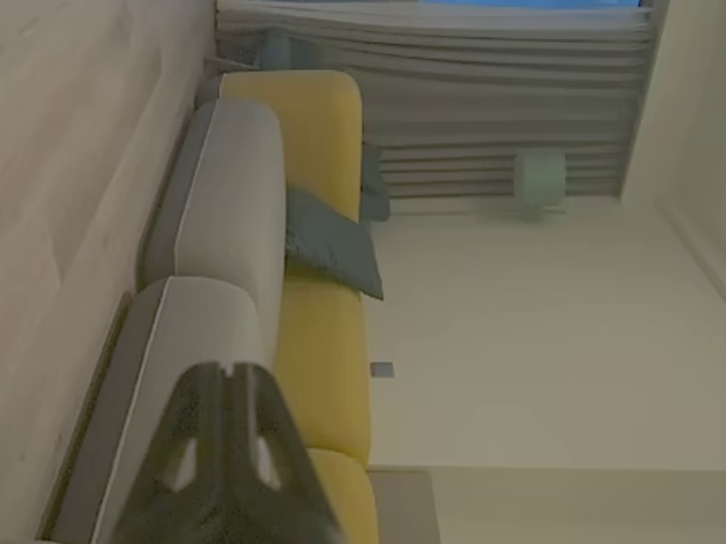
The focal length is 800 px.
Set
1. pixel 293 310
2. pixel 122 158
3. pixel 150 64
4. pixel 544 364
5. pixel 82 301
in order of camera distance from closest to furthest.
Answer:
pixel 82 301
pixel 122 158
pixel 150 64
pixel 293 310
pixel 544 364

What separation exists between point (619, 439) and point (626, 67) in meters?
2.06

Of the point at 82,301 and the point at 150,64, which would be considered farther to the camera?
the point at 150,64

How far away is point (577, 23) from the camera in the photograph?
4.17m

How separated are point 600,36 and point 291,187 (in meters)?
1.88

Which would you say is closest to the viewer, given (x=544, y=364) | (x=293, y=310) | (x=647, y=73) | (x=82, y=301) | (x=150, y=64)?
(x=82, y=301)

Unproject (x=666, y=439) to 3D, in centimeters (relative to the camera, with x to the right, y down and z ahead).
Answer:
(113.2, 63.8, 317.1)

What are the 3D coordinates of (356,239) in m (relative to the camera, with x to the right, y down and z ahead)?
(-0.041, -0.134, 3.350)

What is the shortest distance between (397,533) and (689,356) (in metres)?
1.68

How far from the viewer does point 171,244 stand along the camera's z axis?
7.151 feet

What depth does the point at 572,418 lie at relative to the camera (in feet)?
10.56

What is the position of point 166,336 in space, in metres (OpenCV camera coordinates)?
(-0.467, 0.154, 1.827)

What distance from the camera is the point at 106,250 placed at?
1852 mm

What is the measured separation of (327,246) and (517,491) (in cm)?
117.1

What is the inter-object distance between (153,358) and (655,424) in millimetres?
2218

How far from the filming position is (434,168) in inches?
176.98

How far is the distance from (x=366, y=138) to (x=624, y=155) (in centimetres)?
141.4

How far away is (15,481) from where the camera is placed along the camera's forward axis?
1253 millimetres

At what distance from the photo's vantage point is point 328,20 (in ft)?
13.20

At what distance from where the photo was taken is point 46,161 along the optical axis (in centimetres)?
143.3

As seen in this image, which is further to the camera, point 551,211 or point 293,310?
point 551,211

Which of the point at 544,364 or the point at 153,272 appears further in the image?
the point at 544,364

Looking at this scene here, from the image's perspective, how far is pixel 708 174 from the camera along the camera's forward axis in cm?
455.7
